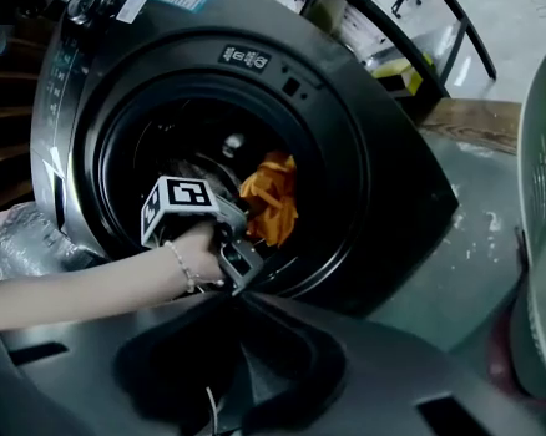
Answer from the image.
Q1. Tell me: the washing machine at pixel <399, 192> or pixel <227, 259>, which is nearer the camera?
A1. pixel <227, 259>

Q2. What distance separates pixel <178, 257> from the camera? Give it in cm. No need to be exact. Write numbers in words.
A2. eighteen centimetres

Q3. Could you estimate how far pixel <132, 239> is from the camera? Give it in cm. No need to be exact. Write numbers in words.
A3. thirty centimetres

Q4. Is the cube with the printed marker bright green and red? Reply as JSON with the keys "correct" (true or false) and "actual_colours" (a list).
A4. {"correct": false, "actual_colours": ["black", "white"]}

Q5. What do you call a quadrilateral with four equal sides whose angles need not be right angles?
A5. A rhombus

Q6. Estimate depth: pixel <216, 62>. Give it in cm. No need to be exact. Write numbers in words.
A6. seventeen centimetres

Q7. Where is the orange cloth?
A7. In the opening of the washing machine

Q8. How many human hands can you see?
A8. There is one human hand in view.

